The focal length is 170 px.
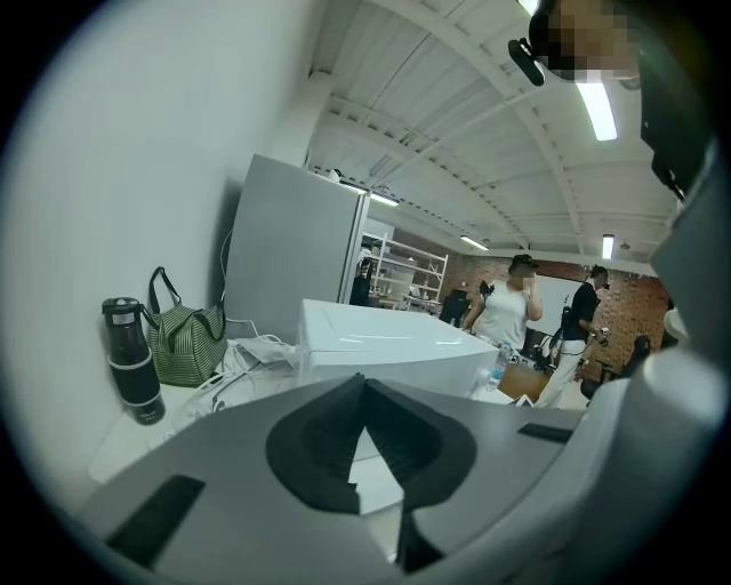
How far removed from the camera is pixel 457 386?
356 mm

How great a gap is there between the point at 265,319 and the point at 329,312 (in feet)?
1.61

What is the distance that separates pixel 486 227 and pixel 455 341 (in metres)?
5.46

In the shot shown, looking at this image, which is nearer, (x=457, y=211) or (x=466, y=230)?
(x=457, y=211)

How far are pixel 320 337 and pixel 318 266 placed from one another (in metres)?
0.60

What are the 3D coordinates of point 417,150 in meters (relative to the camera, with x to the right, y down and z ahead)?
(0.799, -2.164, 2.237)

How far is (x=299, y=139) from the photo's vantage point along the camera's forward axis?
1.17m

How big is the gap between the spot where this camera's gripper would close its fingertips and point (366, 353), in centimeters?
16.6

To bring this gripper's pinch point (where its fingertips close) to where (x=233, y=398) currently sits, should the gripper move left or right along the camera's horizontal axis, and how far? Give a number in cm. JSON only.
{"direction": "left", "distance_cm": 37.8}

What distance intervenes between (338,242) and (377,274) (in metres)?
3.39

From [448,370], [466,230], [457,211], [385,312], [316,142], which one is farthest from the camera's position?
[466,230]

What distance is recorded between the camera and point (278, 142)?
108.3cm

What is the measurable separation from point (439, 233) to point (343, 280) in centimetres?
518.0

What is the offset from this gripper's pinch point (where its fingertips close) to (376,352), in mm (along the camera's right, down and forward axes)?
(8, 55, 167)

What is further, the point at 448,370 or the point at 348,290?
the point at 348,290

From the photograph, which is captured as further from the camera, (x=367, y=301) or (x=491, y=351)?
(x=367, y=301)

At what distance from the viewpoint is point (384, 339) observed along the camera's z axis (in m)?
0.34

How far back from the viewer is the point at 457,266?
524.7 centimetres

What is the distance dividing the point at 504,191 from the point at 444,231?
2.72 metres

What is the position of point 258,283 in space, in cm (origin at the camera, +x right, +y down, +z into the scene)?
(-47.7, -1.6, 69.1)

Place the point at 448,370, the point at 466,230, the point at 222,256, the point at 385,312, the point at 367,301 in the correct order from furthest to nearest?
the point at 466,230, the point at 367,301, the point at 222,256, the point at 385,312, the point at 448,370

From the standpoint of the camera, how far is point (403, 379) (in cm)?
27.1

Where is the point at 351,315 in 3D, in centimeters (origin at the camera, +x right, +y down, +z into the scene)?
(-4.0, 7.4, 44.4)

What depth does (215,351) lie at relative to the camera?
421mm

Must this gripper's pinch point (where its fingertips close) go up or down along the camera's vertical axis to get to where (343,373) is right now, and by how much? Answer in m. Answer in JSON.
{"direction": "down", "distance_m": 0.062}

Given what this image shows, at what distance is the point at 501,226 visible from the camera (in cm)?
346.6

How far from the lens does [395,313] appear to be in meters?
0.58
